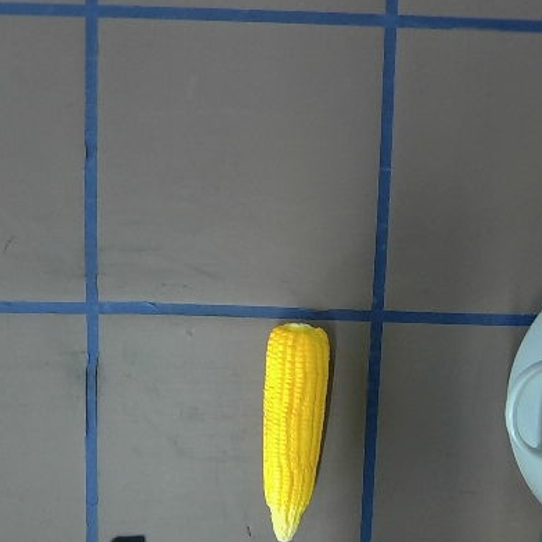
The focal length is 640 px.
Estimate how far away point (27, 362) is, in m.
0.55
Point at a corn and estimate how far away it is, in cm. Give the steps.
Position in the image: (298, 354)
Opposite edges: (286, 541), (300, 324)
Size in the image = √((300 - 286)² + (541 - 324)²) = 217 px
Actual size ≈ 18.2 cm
Depth = focal length × actual size / size in the image = 640 × 18.2 / 217 = 53.7 cm
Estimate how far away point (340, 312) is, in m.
0.54
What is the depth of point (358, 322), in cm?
54.3
